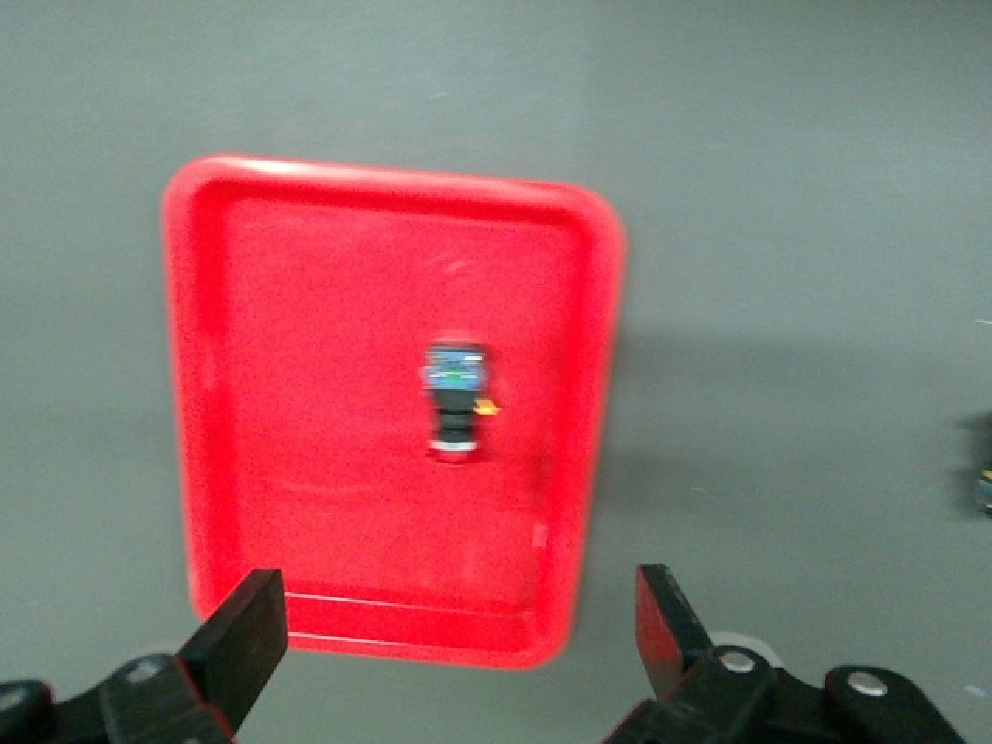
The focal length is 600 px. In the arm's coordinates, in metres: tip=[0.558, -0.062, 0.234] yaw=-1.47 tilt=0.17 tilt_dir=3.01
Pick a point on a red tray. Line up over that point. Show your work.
Red tray: at (318, 275)
Going straight down, the gripper lands at: (498, 381)
Error right in the picture ≈ -0.112 m
Error up in the picture ≈ 0.072 m
Picture right, in the arm's axes = (cos(yaw), sin(yaw)) = (cos(-1.47), sin(-1.47)) = (0.101, -0.995)
Picture up, in the arm's axes = (-sin(yaw), cos(yaw)) = (0.995, 0.101)
Move = error right × picture right + error up × picture up = -0.112 × (0.101, -0.995) + 0.072 × (0.995, 0.101) = (0.060, 0.119) m
Target = tip + move = (0.558, -0.062) + (0.060, 0.119) = (0.618, 0.057) m
Distance to move = √(0.060² + 0.119²) = 0.133 m
Lined up to begin with (within 0.02 m)? 0.133 ≥ 0.02, so no
